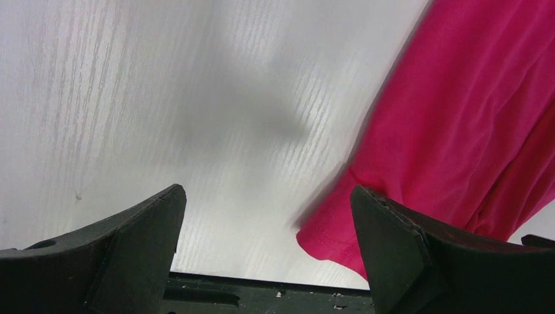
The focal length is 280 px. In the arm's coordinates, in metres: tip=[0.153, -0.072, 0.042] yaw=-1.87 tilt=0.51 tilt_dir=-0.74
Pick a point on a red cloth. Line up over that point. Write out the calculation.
Red cloth: pixel (455, 155)
Where the gripper would land: (259, 164)
Gap right in the image ≈ 0.139 m
Gap up in the image ≈ -0.001 m
Image right, in the arm's axes = (cos(yaw), sin(yaw)) = (cos(-1.87), sin(-1.87)) = (-0.295, -0.956)
Image up, in the arm's axes = (-sin(yaw), cos(yaw)) = (0.956, -0.295)
Move = gap right × image right + gap up × image up = 0.139 × (-0.295, -0.956) + (-0.001) × (0.956, -0.295) = (-0.042, -0.133) m
Goal = tip + move = (0.153, -0.072) + (-0.042, -0.133) = (0.111, -0.205) m
Length of the move = √((-0.042)² + (-0.133)²) = 0.139 m
Lined up to begin with (within 0.02 m)? 0.139 ≥ 0.02, so no
